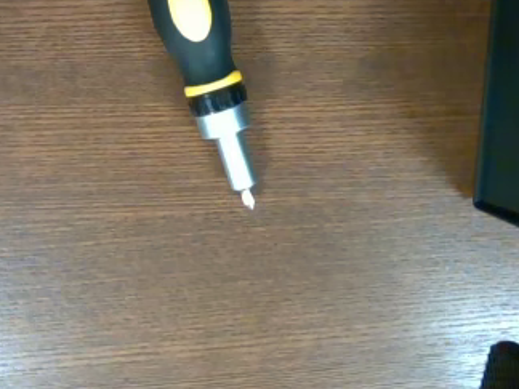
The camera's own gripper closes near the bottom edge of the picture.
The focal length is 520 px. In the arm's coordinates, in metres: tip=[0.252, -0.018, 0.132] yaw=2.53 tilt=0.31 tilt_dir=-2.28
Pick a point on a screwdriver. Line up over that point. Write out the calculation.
Screwdriver: pixel (188, 5)
Where the gripper would land: (229, 215)
Gap right in the picture ≈ -0.016 m
Gap up in the picture ≈ 0.086 m
Picture right, in the arm's axes = (cos(yaw), sin(yaw)) = (cos(2.53), sin(2.53)) = (-0.819, 0.574)
Picture up, in the arm's axes = (-sin(yaw), cos(yaw)) = (-0.574, -0.819)
Move = gap right × picture right + gap up × picture up = -0.016 × (-0.819, 0.574) + 0.086 × (-0.574, -0.819) = (-0.036, -0.080) m
New position = tip + move = (0.252, -0.018) + (-0.036, -0.080) = (0.216, -0.098) m
Distance to move = √((-0.036)² + (-0.080)²) = 0.088 m
Lined up before moving (within 0.02 m)? 0.088 ≥ 0.02, so no
